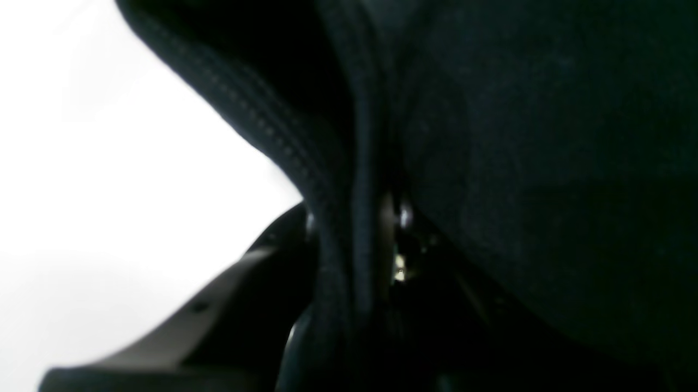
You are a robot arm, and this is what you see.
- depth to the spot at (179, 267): 0.14 meters
